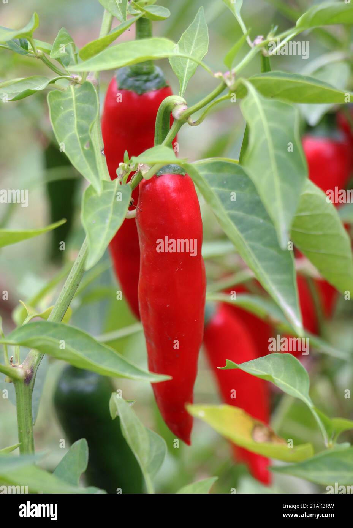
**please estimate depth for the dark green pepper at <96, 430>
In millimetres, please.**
525

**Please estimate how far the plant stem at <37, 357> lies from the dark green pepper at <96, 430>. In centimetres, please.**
13.6

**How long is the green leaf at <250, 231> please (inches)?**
3.0

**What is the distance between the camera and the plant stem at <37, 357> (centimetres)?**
40.0

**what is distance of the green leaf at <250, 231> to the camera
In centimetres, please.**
36.2

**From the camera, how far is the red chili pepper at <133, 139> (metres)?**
0.449

